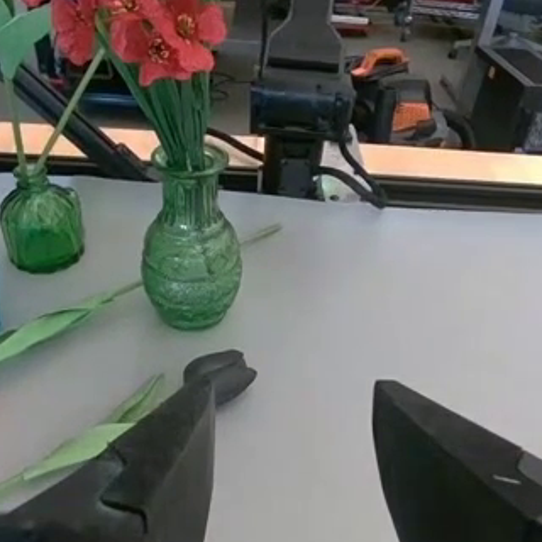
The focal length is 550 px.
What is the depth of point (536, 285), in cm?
47.6
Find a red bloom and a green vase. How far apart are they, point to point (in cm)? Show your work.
Red bloom: at (188, 22), depth ≈ 24.9 cm
Green vase: at (193, 244), depth ≈ 38.2 cm
Offset in the image plane ≈ 8.7 cm
Depth offset = 38.2 − 24.9 = 13.3 cm
Distance = √(offset in the image plane² + depth offset²) = √(8.7² + 13.3²) = 15.9 cm
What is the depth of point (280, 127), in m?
0.48
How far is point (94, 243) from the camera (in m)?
0.49
